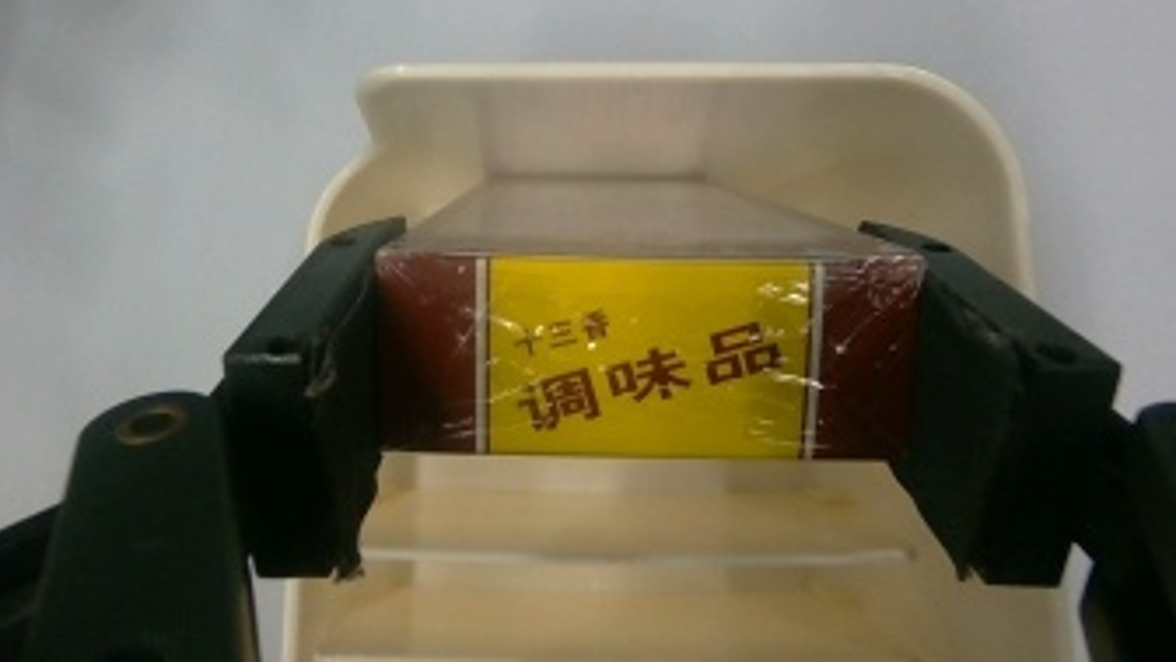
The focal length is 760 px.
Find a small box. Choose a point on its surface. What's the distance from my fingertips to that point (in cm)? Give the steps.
Where the fingertips would meet: pixel (611, 285), depth ≈ 11.2 cm
Small box: pixel (631, 320), depth ≈ 8.0 cm
Forward = object depth - fingertip depth = 8.0 - 11.2 = -3.2 cm
Right of the fingertips ≈ 0.0 cm
Down from the fingertips ≈ 0.2 cm
Total distance = √(forward² + right² + down²) = √((-3.2)² + 0.0² + 0.2²) = 3.2 cm
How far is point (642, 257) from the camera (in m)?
0.080
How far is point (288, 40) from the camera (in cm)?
24.2
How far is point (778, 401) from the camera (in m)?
0.083
